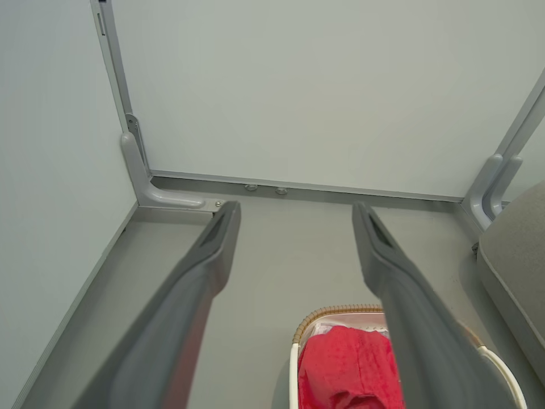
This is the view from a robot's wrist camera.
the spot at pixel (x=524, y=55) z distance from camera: 55.2 centimeters
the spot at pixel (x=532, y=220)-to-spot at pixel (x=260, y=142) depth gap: 23.1 centimeters
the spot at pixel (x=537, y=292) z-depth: 45.1 centimeters
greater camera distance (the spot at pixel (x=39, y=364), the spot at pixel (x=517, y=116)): the spot at pixel (x=517, y=116)
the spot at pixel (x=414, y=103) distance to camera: 63.1 centimeters
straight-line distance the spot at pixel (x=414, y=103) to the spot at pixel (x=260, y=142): 38.5 centimeters
